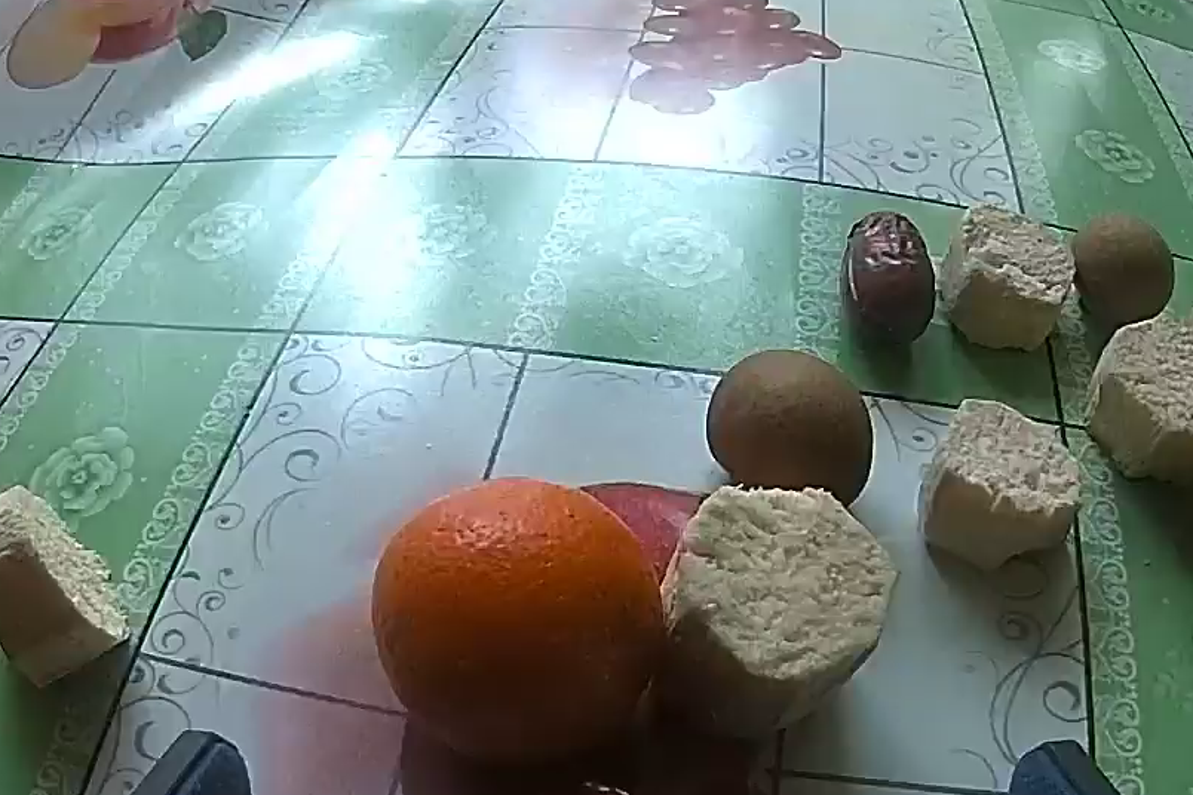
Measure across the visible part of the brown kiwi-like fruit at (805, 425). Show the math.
Actual size ≈ 2.4 cm
Opposite edges: (708, 407), (872, 438)
Size in the image = √((872 - 708)² + (438 - 407)²) = 167 px
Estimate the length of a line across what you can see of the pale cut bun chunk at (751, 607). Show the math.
Actual size ≈ 2.5 cm
Opposite edges: (665, 578), (874, 648)
Size in the image = √((874 - 665)² + (648 - 578)²) = 220 px
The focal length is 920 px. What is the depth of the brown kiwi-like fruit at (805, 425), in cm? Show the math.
Depth = focal length × actual size / size in the image = 920 × 2.4 / 167 = 13.2 cm
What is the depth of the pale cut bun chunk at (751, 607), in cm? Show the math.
Depth = focal length × actual size / size in the image = 920 × 2.5 / 220 = 10.5 cm
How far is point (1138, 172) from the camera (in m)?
0.198
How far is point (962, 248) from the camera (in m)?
0.156
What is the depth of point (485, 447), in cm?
14.7
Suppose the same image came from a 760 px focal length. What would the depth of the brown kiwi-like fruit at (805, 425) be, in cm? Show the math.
Depth = focal length × actual size / size in the image = 760 × 2.4 / 167 = 10.9 cm
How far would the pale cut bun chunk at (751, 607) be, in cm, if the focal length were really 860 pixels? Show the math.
Depth = focal length × actual size / size in the image = 860 × 2.5 / 220 = 9.8 cm
